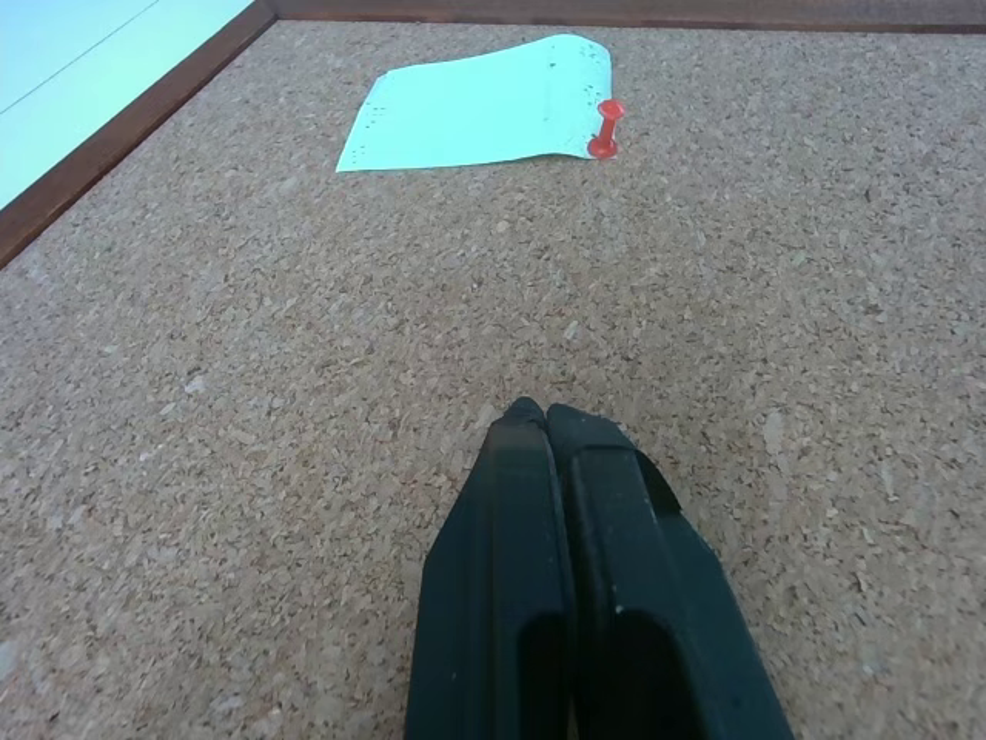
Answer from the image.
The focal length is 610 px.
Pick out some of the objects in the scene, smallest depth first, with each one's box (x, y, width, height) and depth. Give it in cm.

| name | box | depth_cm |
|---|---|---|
| red push pin | [589, 99, 36, 60] | 15.5 |
| light green paper | [336, 34, 276, 139] | 17.2 |

